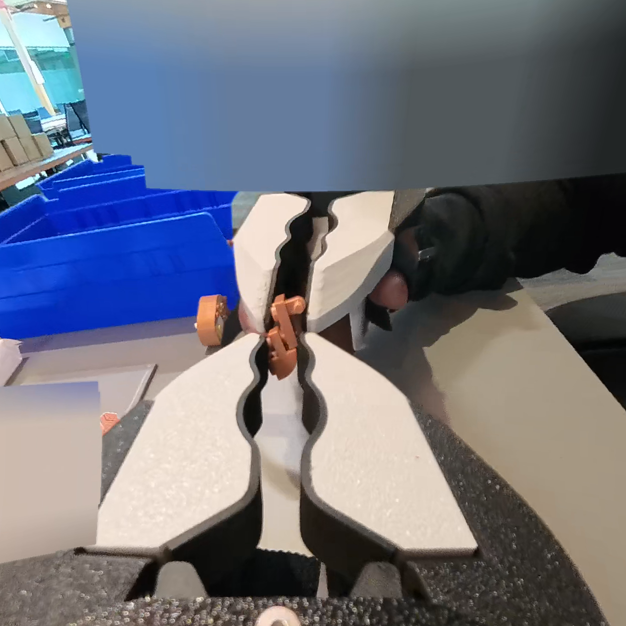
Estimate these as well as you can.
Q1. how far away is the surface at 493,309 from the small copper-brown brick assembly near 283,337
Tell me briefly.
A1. Roughly 26.4 centimeters in a straight line.

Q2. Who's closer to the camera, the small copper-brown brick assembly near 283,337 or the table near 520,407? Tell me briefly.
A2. That's the small copper-brown brick assembly.

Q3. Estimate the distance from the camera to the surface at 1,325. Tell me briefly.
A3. About 38.5 centimeters from the camera.

